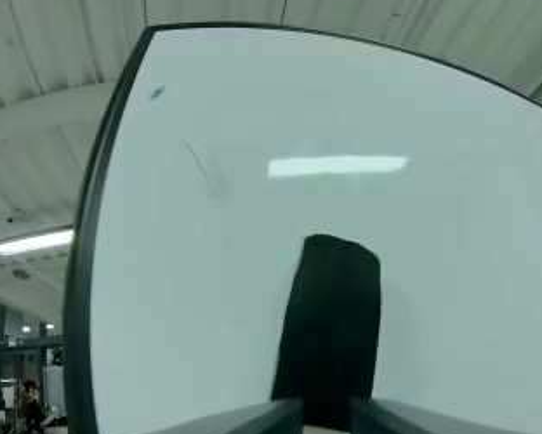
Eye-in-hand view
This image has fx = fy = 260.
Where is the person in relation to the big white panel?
To the left of it, in the background

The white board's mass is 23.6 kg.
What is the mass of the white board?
23.6 kg

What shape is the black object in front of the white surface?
It is a tall, roughly rectangular shape with a slightly rounded top.

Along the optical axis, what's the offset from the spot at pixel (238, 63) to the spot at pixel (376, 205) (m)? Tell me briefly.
-0.098 m, approximately.

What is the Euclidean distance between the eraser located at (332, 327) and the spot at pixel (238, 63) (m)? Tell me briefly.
I get 0.299 m.

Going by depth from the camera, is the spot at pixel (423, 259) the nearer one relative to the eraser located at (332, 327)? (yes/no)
No

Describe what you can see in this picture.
A large, glossy white board with a dark frame fills most of the view, with a black, roughly rectangular object in front of it near your gripper, and a ceiling with a light and a distant person in the background.

